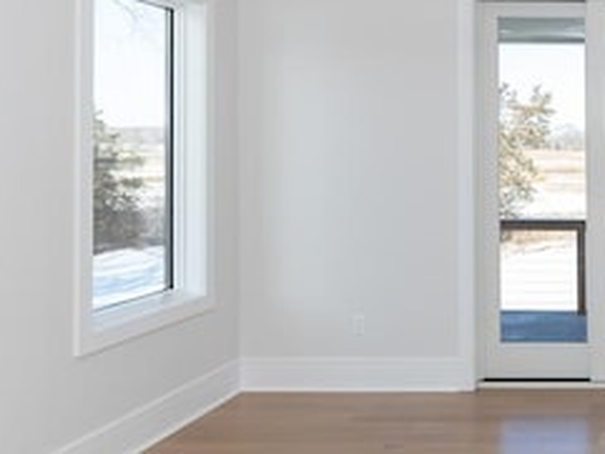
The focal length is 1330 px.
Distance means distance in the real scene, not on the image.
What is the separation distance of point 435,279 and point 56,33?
3280 mm

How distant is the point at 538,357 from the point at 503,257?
64cm

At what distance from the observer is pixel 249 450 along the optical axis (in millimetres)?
6053

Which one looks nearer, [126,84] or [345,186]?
[126,84]

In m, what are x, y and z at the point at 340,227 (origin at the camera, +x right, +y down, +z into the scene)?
(0.22, 0.00, 7.83)

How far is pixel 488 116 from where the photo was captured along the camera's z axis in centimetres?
802

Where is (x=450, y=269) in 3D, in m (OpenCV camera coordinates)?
(0.86, 0.25, 7.79)

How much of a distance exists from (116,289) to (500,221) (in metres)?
2.75

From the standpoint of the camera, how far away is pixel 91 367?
5.51m

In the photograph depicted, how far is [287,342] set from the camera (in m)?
7.83

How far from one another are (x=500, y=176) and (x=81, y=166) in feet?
11.0

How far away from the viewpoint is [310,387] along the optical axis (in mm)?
7813

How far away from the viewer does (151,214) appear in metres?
6.78

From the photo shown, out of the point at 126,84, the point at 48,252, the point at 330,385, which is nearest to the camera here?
the point at 48,252

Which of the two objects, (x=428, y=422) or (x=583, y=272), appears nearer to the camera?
(x=428, y=422)

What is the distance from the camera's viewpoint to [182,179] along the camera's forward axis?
7085 mm

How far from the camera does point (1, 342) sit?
465 cm

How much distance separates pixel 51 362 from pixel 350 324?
301 centimetres

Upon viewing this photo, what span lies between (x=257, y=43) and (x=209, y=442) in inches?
104

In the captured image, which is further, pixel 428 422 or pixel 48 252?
pixel 428 422

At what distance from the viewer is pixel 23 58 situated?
16.1 feet

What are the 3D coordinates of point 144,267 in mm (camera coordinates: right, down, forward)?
(-786, 201, 6643)

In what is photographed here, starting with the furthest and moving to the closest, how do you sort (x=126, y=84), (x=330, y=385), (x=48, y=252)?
(x=330, y=385), (x=126, y=84), (x=48, y=252)
